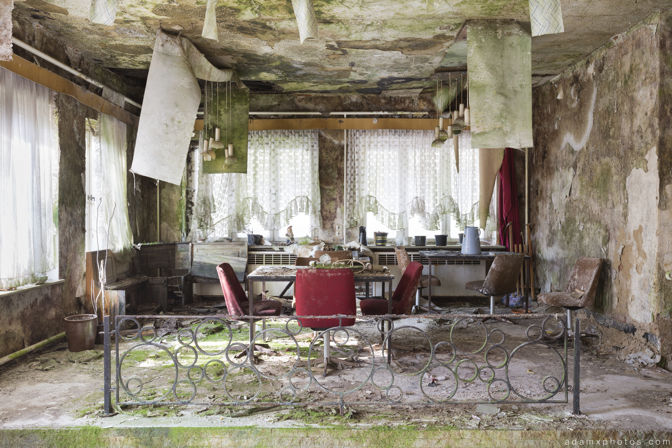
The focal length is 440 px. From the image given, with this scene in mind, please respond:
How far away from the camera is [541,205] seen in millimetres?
6605

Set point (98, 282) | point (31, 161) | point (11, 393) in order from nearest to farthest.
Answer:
point (11, 393), point (31, 161), point (98, 282)

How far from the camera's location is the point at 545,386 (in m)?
3.29

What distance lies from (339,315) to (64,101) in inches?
157

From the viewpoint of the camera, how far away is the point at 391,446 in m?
2.64

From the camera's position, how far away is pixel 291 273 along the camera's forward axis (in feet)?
13.4

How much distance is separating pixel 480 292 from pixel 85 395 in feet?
14.2

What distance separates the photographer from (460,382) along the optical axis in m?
3.51

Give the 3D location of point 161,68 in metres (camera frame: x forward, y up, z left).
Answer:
(4.35, 1.53, 1.71)

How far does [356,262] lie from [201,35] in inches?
112

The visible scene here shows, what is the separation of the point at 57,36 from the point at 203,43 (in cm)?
149

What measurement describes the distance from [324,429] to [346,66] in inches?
177

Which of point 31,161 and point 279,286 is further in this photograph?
point 279,286

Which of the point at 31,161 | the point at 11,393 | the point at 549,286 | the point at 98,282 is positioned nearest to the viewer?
the point at 11,393

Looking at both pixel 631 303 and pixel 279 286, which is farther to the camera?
pixel 279 286

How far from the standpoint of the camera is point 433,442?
2646mm

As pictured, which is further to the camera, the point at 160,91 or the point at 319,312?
the point at 160,91

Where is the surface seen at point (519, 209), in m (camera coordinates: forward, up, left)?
(7.10, 0.23, -2.93)

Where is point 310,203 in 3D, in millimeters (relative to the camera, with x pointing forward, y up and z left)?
(7047, 326, 405)

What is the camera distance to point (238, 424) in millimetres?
2701

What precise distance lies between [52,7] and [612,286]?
6.12 metres

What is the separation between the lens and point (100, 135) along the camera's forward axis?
5422 mm

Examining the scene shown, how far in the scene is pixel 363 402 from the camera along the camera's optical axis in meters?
3.00
